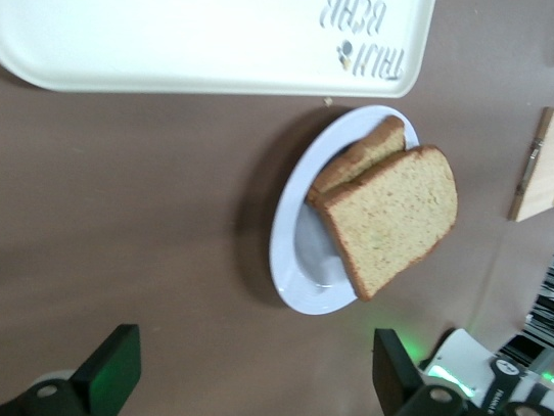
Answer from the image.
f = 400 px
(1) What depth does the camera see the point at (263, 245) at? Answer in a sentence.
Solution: The depth is 0.374 meters.
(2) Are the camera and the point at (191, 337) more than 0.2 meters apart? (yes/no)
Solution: Yes
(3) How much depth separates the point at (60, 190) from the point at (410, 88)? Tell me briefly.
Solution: Something like 0.194 meters.
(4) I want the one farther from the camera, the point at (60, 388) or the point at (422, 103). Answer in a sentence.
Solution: My answer is the point at (422, 103).
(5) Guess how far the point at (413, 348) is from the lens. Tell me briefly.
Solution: Estimated at 0.720 meters.
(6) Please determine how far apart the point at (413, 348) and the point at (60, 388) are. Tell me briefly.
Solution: Straight line: 0.715 meters.
